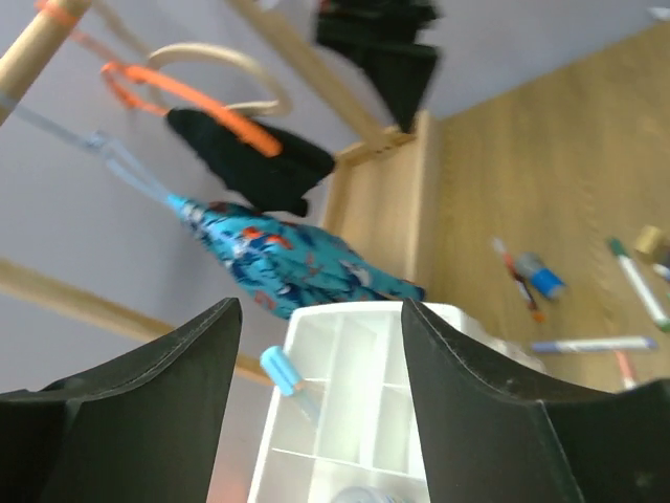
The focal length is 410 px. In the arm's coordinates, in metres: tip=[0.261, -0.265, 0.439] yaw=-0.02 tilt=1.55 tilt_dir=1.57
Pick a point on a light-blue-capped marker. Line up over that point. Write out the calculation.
Light-blue-capped marker: at (281, 372)
Where the gripper would land: (616, 475)
Error right in the picture ≈ -0.181 m
Error up in the picture ≈ 0.067 m
Picture right, in the arm's axes = (cos(yaw), sin(yaw)) = (cos(-0.02), sin(-0.02)) = (1.000, -0.020)
Picture up, in the arm's axes = (-sin(yaw), cos(yaw)) = (0.020, 1.000)
Move = error right · picture right + error up · picture up = -0.181 · (1.000, -0.020) + 0.067 · (0.020, 1.000) = (-0.180, 0.071) m
Goal = tip + move = (0.261, -0.265) + (-0.180, 0.071) = (0.081, -0.194) m
Distance to move = √((-0.180)² + 0.071²) = 0.193 m
Lined up before moving (within 0.02 m)? 0.193 ≥ 0.02, so no
